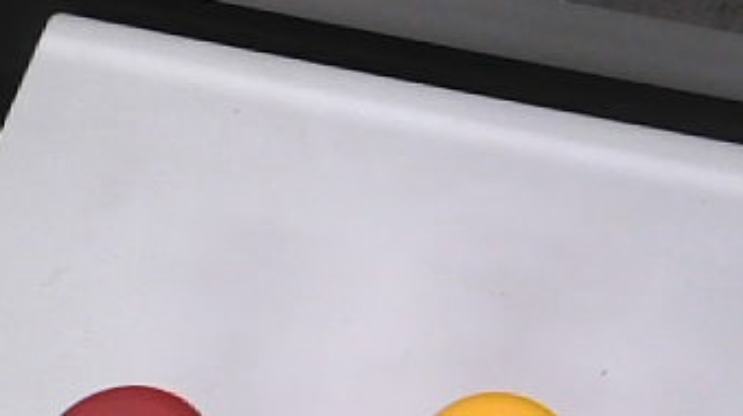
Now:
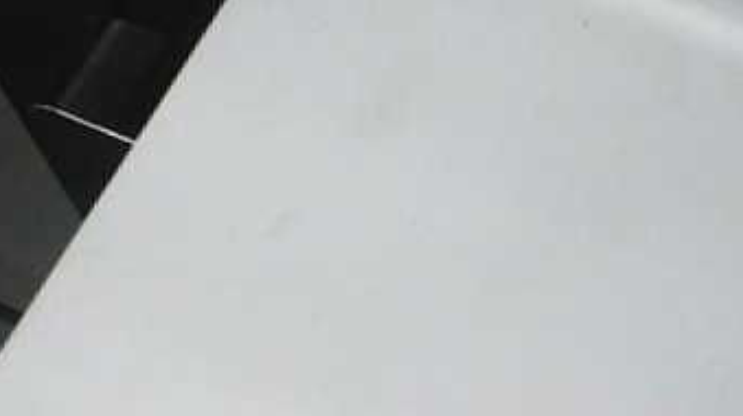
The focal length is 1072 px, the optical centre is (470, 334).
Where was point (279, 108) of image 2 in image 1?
[43, 204]
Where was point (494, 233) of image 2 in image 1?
[194, 257]
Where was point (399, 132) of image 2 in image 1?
[125, 204]
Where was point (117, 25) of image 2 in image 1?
out of view
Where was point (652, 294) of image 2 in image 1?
[298, 277]
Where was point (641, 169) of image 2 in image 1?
[284, 199]
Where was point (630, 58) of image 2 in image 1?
[269, 128]
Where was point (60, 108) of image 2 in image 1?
out of view
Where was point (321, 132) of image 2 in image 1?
[73, 214]
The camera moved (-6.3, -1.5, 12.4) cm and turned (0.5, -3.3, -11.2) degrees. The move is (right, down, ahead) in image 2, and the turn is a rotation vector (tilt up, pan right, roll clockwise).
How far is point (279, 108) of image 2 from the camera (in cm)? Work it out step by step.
Same point in image 1: (43, 204)
Lens distortion: small
Without the rotation = (43, 204) rotated by (-0.5, 3.3, 11.2) degrees = (145, 143)
Shift in x = 145 − 279 = -134 px
Pixels from centre = 145 − 470 = -325 px
Depth = (focal length × move right − pixels from centre × move ahead) / shift = (1072 × (-6.3) − (-325) × 12.4) / (-134) = (-6753.6 − (-4030)) / (-134) = -2723.6 / (-134) = 20.3 cm
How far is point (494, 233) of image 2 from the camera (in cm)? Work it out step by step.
Same point in image 1: (194, 257)
Lens distortion: small
Without the rotation = (194, 257) rotated by (-0.5, 3.3, 11.2) degrees = (278, 222)
Shift in x = 278 − 494 = -216 px
Pixels from centre = 278 − 470 = -192 px
Depth = (focal length × move right − pixels from centre × move ahead) / shift = (1072 × (-6.3) − (-192) × 12.4) / (-216) = (-6753.6 − (-2380.8)) / (-216) = -4372.8 / (-216) = 20.2 cm
